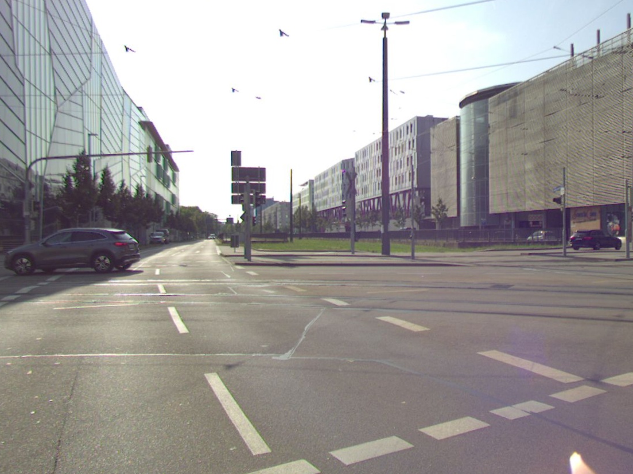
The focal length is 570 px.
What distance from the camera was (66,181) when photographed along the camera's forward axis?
130 ft

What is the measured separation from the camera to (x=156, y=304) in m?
11.8

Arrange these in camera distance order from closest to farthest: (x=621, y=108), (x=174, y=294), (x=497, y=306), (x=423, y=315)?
(x=423, y=315) → (x=497, y=306) → (x=174, y=294) → (x=621, y=108)

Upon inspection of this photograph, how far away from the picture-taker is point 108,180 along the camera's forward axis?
49.7 m

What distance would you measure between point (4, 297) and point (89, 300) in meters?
2.76

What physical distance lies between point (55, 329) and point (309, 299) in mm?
4632

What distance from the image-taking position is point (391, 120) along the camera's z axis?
30.5 m

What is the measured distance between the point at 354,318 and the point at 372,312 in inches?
25.9

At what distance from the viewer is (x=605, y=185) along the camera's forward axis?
6356 cm

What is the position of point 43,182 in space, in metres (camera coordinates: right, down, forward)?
(-17.91, -3.53, 40.68)

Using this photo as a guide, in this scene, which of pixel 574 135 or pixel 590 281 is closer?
pixel 590 281

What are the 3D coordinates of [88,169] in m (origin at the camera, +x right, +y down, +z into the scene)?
(-15.03, -4.41, 40.47)

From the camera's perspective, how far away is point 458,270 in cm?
2044

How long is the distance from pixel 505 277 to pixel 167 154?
21264mm

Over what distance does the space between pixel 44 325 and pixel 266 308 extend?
3.52m

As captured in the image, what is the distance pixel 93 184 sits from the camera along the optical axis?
133 feet

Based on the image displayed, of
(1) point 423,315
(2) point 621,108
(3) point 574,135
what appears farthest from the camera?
(3) point 574,135

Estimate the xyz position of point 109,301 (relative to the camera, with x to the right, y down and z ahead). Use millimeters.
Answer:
(-4300, 1328, 12782)

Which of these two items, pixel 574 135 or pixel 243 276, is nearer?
pixel 243 276

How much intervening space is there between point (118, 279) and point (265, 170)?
16.9 metres

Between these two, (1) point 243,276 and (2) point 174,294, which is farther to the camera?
(1) point 243,276

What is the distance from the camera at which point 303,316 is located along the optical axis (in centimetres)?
956

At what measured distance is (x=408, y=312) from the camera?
947 cm
